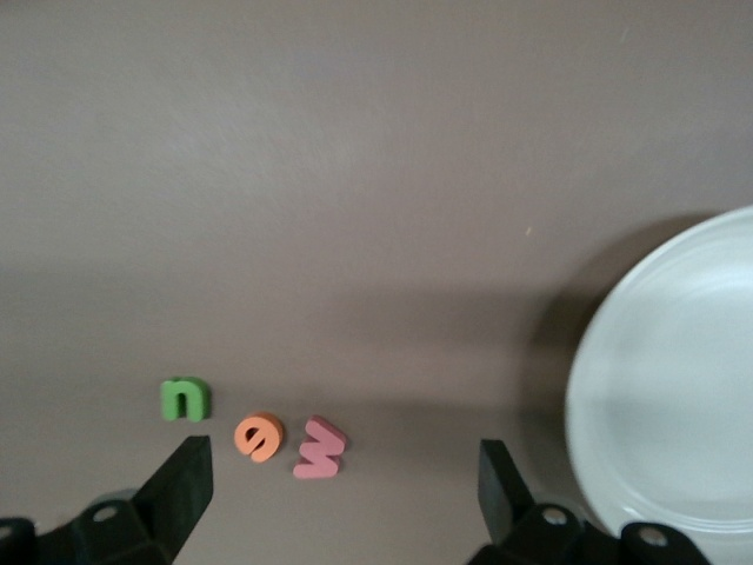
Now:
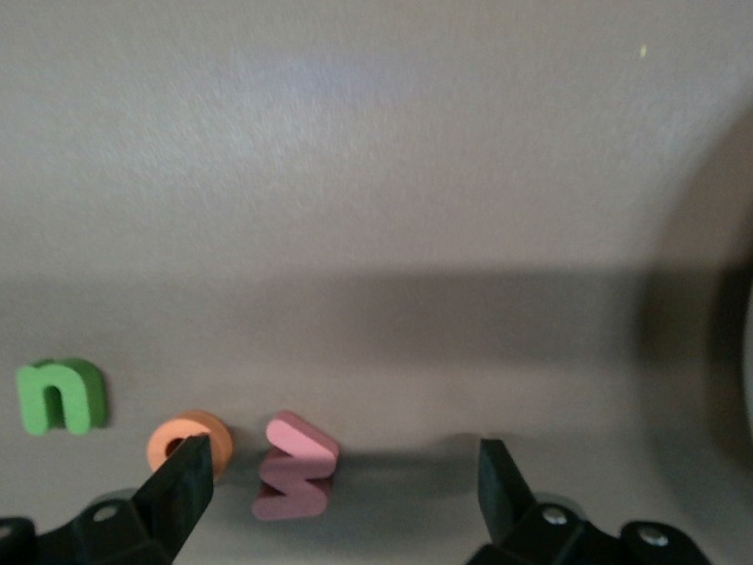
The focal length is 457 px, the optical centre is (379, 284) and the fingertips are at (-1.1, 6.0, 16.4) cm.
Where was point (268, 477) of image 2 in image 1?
[304, 453]
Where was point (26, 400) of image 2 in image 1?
[166, 401]
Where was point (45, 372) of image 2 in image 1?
[178, 385]
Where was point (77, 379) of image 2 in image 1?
[196, 390]
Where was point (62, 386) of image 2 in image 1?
[187, 393]
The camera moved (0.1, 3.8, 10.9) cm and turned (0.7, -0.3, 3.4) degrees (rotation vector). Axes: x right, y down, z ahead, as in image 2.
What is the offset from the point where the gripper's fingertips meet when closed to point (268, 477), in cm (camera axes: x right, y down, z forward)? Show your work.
Match in image 1: (304, 453)
Lens distortion: small
Without the rotation = (304, 453) rotated by (-0.7, 0.3, -3.4) degrees = (316, 463)
Parallax in x = 316 - 268 = 48 px
Pixels from centre = 316 - 379 = -63 px
Depth = (focal length · move right - pixels from centre · move ahead) / parallax = (457 · 0.1 - (-63) · 10.9) / 48 = (45.7 - (-686.7)) / 48 = 732.4 / 48 = 15.3 cm
Right of the camera = (x - centre x) · depth / focal length = (268 - 379) · 15.3 / 457 = -3.7 cm
Down from the camera = (y - centre y) · depth / focal length = (477 - 284) · 15.3 / 457 = 6.5 cm
Offset = (right, down, depth) - fingertips = (-3.7, 6.5, 15.3) - (-1.1, 6.0, 16.4) = (-2.6, 0.5, -1.1) cm
Between the fingers? maybe
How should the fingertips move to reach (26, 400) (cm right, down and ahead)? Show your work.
Match in image 1: (166, 401)
Lens distortion: small
Without the rotation = (166, 401) rotated by (-0.7, 0.3, -3.4) degrees = (176, 419)
Parallax in x = 176 - 26 = 150 px
Pixels from centre = 176 - 379 = -203 px
Depth = (focal length · move right - pixels from centre · move ahead) / parallax = (457 · 0.1 - (-203) · 10.9) / 150 = (45.7 - (-2212.7)) / 150 = 2258.4 / 150 = 15.1 cm
Right of the camera ≈ -11.8 cm
Down from the camera ≈ 3.9 cm
Offset = (right, down, depth) - fingertips = (-11.8, 3.9, 15.1) - (-1.1, 6.0, 16.4) = (-10.7, -2.1, -1.3) cm
Between the fingers? no
